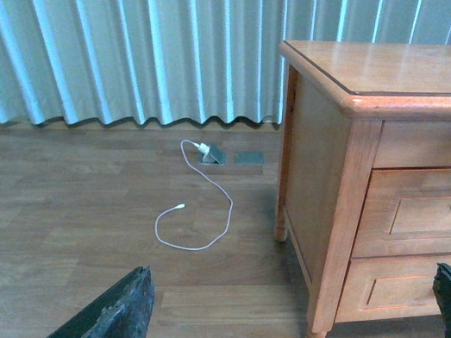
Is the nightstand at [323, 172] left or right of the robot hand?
right
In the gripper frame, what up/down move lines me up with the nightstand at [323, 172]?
down 13.6 cm
